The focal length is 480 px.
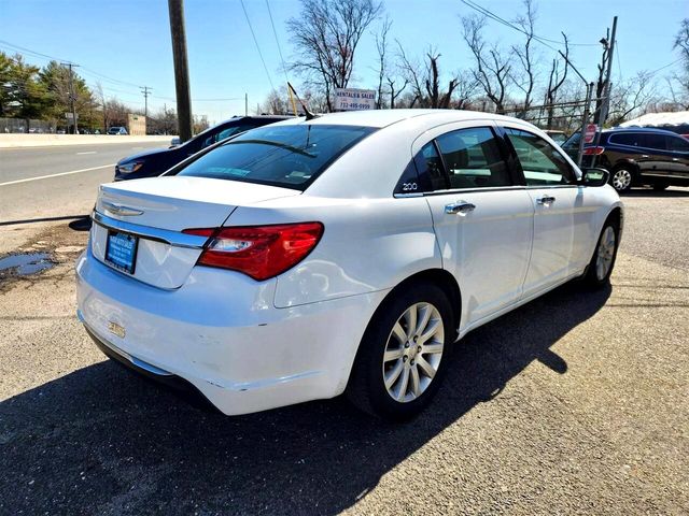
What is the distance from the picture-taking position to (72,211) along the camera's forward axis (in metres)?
8.30

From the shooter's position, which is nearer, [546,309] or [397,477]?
[397,477]

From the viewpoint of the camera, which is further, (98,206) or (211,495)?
(98,206)

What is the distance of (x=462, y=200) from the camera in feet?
8.80

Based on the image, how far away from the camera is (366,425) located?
99.3 inches

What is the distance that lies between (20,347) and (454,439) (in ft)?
9.53

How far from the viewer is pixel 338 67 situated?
150 ft

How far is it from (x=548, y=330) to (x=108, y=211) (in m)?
3.25

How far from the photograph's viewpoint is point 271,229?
6.22ft

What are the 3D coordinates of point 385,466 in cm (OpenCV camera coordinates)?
(19, 97, 222)

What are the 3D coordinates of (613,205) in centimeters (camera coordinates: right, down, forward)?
(249, -48, 441)

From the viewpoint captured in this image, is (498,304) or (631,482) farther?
(498,304)

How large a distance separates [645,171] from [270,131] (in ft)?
43.8

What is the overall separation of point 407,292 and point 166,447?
1385mm

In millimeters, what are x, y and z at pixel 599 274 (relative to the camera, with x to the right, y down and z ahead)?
(2435, 160, 4547)

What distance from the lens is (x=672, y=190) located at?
48.3 feet

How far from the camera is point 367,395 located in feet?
7.51

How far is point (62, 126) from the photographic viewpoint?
75.8m

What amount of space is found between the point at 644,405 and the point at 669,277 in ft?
10.5

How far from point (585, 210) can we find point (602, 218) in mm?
477

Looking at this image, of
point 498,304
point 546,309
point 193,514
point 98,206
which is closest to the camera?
point 193,514

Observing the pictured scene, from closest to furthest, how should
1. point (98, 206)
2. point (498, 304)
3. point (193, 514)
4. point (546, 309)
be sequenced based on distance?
point (193, 514) → point (98, 206) → point (498, 304) → point (546, 309)

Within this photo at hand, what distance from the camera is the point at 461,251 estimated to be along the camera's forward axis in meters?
2.63
